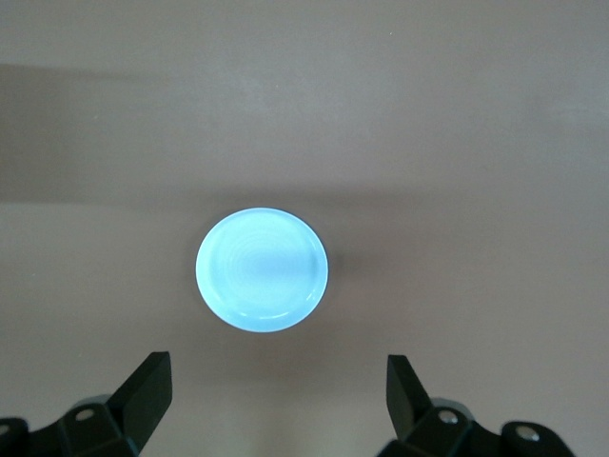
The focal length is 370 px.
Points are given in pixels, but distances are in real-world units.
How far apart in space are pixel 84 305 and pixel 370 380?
1.472 ft

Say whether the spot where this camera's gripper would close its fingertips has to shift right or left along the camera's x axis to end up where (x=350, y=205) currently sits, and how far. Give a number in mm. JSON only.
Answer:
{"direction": "right", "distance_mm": 72}

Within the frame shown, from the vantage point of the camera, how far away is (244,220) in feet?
1.692

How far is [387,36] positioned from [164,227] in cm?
39.4

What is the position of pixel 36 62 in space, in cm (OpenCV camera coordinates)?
(-34.3, -21.2, 46.2)

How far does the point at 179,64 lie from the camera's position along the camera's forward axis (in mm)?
470

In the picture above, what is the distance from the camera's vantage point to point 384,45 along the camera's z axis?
474 mm

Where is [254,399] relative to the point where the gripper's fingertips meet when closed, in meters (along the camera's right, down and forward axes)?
(-0.072, 0.208, 0.416)

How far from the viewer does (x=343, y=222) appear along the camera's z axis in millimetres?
524

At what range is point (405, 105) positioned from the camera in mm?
491

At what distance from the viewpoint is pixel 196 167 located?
500mm

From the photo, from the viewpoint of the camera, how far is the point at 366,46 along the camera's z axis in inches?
18.63

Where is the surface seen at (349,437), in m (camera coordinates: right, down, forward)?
(0.070, 0.342, 0.603)

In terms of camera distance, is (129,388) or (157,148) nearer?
(129,388)

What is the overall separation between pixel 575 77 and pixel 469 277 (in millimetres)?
306

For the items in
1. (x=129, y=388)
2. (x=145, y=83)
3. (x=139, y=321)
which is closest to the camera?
(x=129, y=388)

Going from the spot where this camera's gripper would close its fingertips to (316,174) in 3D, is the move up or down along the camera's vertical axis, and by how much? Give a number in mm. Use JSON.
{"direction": "up", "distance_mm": 136}

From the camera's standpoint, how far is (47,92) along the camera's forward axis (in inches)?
18.55

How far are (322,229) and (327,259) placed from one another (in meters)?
0.045

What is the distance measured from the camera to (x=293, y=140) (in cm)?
49.7

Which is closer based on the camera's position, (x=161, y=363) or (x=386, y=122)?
(x=161, y=363)

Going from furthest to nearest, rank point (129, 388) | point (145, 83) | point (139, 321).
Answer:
point (139, 321)
point (145, 83)
point (129, 388)

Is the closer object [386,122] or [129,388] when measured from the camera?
[129,388]

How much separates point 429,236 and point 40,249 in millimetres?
556

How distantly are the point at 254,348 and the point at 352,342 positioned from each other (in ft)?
0.494

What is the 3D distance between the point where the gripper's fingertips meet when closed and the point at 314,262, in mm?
370

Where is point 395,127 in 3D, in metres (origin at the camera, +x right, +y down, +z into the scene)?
(0.120, -0.139, 0.497)
